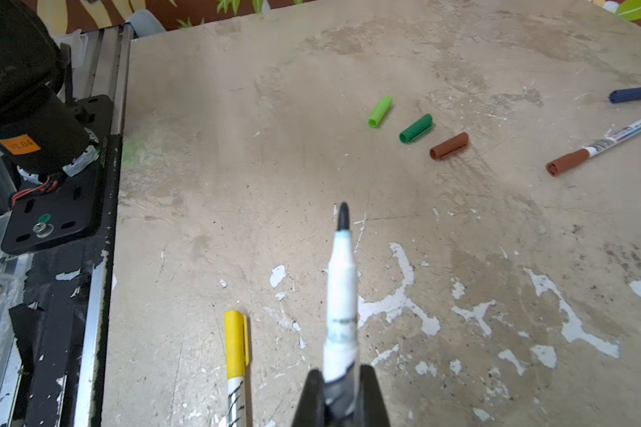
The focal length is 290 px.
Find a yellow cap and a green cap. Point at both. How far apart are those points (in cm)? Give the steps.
Yellow cap: pixel (234, 317), depth ≈ 20.3 cm
Green cap: pixel (421, 127), depth ≈ 30.3 cm
Offset in the image plane ≈ 22.2 cm
Depth offset = 30.3 - 20.3 = 10.0 cm
Straight-line distance = √(offset in the image plane² + depth offset²) = √(22.2² + 10.0²) = 24.3 cm
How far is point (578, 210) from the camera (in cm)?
25.1
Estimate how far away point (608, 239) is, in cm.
23.5
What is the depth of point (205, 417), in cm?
18.1
